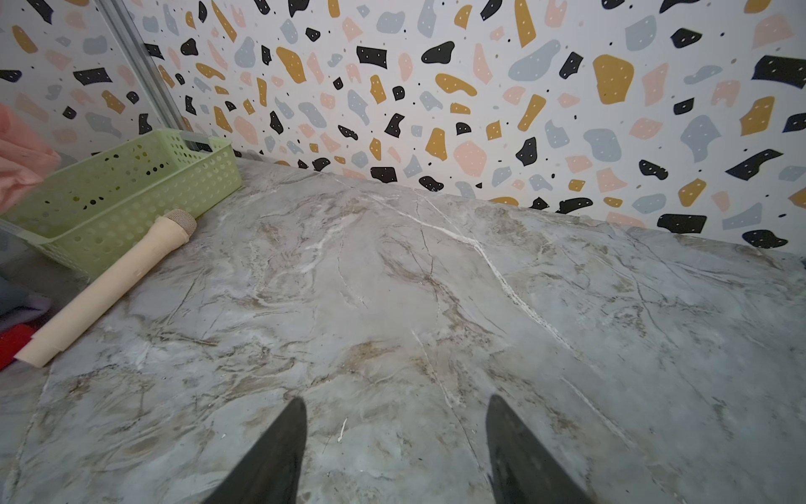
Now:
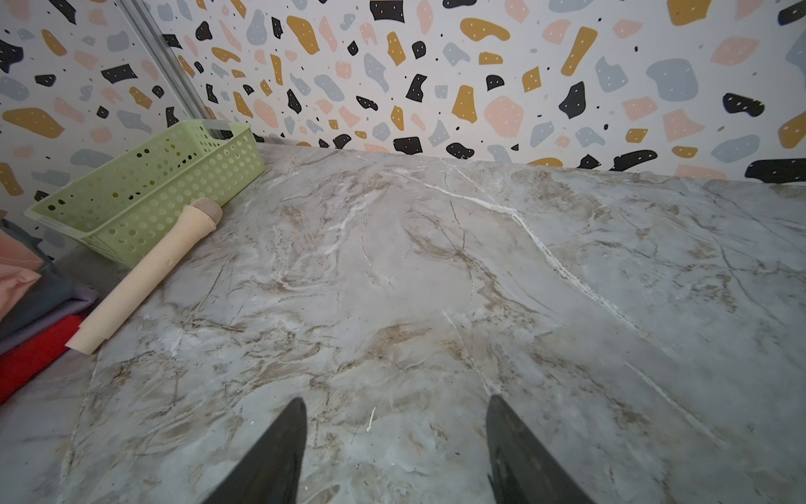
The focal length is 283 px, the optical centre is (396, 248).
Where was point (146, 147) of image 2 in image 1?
[116, 152]
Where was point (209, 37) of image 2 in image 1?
[195, 53]
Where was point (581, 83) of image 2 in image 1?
[533, 138]
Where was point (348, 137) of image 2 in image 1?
[327, 161]
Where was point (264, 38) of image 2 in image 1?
[252, 62]
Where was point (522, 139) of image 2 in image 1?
[485, 179]
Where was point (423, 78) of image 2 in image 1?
[401, 117]
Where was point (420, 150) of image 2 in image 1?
[394, 179]
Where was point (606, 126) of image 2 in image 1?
[553, 175]
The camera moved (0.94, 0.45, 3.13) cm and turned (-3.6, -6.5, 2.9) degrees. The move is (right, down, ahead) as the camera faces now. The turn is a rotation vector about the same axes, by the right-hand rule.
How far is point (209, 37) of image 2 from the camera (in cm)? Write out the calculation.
Match in image 1: (195, 53)
Lens distortion: small, but non-square pixels can throw off triangulation
Estimated depth ~ 54.3 cm
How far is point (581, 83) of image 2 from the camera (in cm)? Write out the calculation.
Match in image 1: (533, 138)
Lens distortion: small, but non-square pixels can throw off triangulation
Estimated depth ~ 37.1 cm
